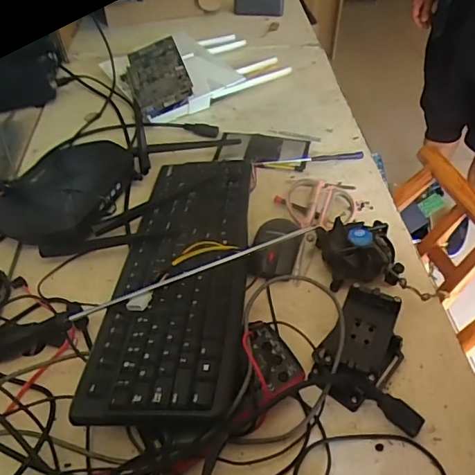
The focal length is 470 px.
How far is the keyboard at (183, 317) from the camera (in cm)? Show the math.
Edges: (237, 160), (143, 423)
Actual span ≈ 33.1 cm
Span in pixels = √((237 - 143)² + (423 - 160)²) = 279 px
Distance from the camera = focal length × actual span / span in pixels = 470 × 33.1 / 279 = 55.8 cm
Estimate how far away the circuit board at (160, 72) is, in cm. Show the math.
Edges: (145, 47), (171, 110)
Actual span ≈ 11.3 cm
Span in pixels = √((171 - 145)² + (110 - 47)²) = 68 px
Distance from the camera = focal length × actual span / span in pixels = 470 × 11.3 / 68 = 78.1 cm
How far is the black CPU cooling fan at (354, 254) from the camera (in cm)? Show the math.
Edges: (316, 246), (393, 246)
Actual span ≈ 9.9 cm
Span in pixels = 393 - 316 = 77 px
Distance from the camera = focal length × actual span / span in pixels = 470 × 9.9 / 77 = 60.4 cm
